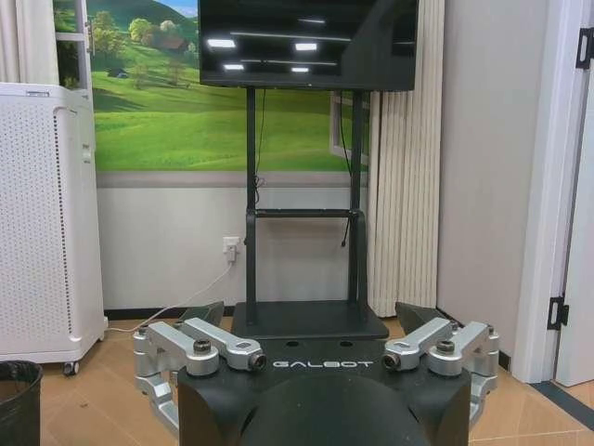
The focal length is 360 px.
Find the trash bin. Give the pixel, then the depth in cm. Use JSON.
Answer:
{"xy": [19, 400], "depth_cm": 79.9}

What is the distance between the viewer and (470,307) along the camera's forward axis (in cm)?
166.4

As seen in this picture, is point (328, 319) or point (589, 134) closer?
point (589, 134)

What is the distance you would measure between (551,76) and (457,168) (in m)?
0.580

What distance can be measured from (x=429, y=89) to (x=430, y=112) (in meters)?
0.110

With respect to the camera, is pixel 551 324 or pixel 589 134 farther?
pixel 551 324

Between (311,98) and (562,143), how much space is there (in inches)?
42.35

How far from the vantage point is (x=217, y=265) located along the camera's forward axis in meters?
1.886

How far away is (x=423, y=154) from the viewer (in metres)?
1.783

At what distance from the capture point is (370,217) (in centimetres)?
182.2

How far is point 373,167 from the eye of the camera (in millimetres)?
1788

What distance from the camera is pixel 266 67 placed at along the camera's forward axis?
5.113ft

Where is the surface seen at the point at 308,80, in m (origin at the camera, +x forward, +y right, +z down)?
(1.585, 0.070, -0.639)

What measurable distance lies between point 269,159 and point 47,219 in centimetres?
99.4

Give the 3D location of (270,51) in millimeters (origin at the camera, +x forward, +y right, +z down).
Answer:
(1549, -94, -749)

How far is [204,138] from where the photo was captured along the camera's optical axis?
178.9 cm

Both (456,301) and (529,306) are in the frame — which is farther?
(456,301)

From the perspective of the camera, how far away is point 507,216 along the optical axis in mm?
1420
